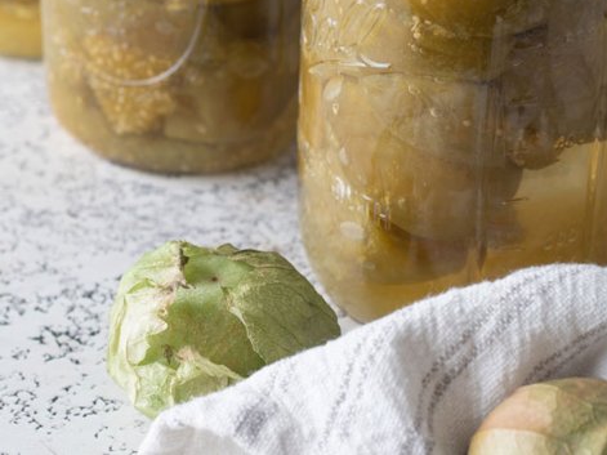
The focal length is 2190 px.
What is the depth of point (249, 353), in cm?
60.3
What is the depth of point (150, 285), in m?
0.617
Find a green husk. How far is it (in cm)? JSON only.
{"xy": [209, 321], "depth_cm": 60.4}
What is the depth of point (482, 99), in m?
0.617
